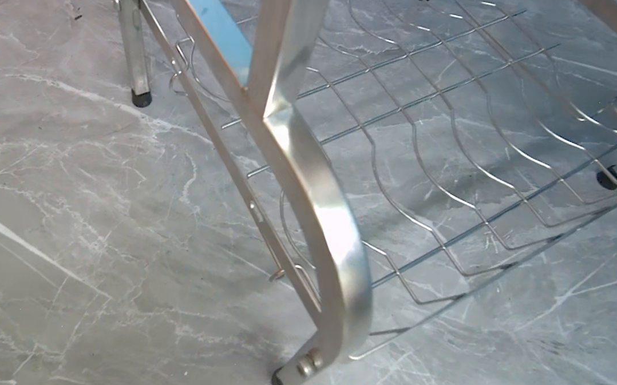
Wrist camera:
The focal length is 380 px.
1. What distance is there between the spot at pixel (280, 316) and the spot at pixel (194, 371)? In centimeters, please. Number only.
6.3
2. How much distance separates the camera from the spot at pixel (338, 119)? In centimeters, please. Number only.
34.3
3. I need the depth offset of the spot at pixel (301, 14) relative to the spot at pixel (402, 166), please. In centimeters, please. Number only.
-23.8
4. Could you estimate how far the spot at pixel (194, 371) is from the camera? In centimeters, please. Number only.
21.2
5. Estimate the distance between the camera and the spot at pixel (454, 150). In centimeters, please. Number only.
35.7
